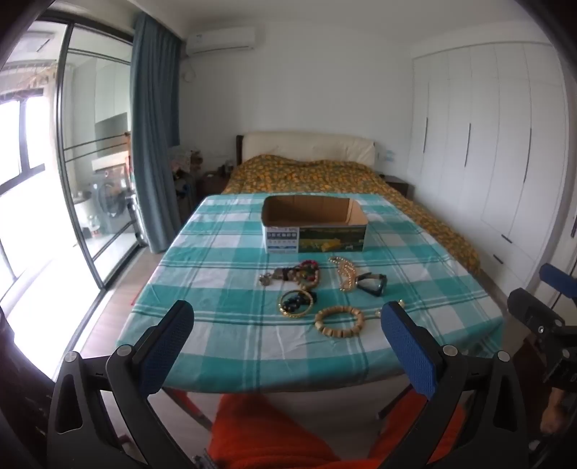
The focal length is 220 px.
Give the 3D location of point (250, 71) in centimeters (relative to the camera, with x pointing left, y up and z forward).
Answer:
(42.1, 195.3, 204.9)

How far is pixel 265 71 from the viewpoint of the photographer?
2051mm

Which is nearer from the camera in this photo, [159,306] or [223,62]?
[159,306]

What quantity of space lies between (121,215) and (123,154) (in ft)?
2.04

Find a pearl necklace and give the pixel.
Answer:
(344, 272)

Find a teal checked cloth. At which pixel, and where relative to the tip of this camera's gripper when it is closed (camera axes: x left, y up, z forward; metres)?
[224, 325], offset (0.106, -0.111, 0.217)

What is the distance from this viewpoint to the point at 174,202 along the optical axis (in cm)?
183.0

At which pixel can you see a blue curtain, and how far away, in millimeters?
[155,126], 1471 millimeters

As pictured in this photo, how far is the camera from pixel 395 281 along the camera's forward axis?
0.45 meters

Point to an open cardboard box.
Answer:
(314, 226)

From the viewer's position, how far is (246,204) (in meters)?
0.84

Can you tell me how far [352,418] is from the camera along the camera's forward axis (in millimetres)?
707

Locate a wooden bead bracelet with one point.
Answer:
[339, 321]

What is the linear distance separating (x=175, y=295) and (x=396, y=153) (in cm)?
288.2

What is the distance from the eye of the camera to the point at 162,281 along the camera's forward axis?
43.3 cm

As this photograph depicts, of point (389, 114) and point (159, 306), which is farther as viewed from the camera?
point (389, 114)

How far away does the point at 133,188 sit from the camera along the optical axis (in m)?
1.53

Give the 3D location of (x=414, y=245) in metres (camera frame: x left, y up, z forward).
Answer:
(-0.378, -0.020, 0.582)

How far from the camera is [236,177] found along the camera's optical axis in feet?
6.92

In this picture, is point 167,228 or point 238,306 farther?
point 167,228

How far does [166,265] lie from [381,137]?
271.8 cm

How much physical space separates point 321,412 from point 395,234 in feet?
2.65

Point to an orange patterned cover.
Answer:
(325,175)
